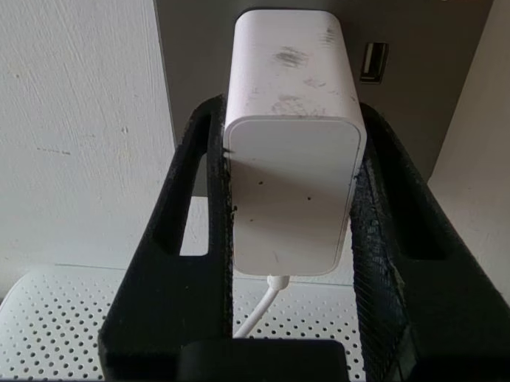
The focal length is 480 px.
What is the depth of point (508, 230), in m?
0.189
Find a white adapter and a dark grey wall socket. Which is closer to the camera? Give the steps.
White adapter: at (294, 125), depth ≈ 9.8 cm
Dark grey wall socket: at (409, 4), depth ≈ 12.3 cm
Compare the depths: 9.8 < 12.3
Closer to the camera: white adapter
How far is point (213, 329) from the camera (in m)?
0.069
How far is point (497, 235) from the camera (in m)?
0.192
